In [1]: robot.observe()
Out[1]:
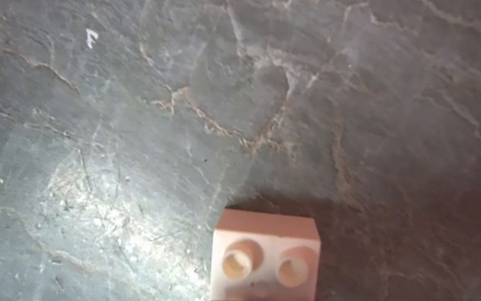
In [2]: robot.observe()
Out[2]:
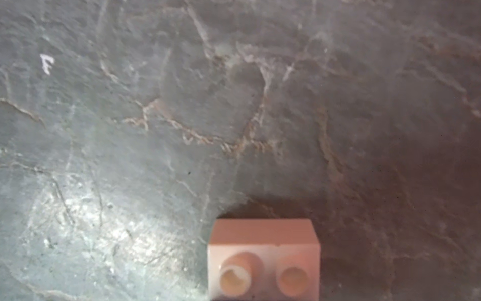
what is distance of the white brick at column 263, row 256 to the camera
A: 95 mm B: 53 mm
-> A: 95 mm
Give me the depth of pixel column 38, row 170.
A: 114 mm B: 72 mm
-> A: 114 mm
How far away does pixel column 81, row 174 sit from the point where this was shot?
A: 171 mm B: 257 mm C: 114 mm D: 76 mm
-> C: 114 mm
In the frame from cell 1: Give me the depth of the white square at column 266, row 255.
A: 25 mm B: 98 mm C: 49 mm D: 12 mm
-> B: 98 mm
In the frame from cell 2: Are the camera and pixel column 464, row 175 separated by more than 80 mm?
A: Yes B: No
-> A: Yes
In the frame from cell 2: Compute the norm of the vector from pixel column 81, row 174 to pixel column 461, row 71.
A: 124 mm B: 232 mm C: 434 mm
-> A: 124 mm
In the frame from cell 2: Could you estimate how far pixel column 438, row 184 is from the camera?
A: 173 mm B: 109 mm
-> B: 109 mm
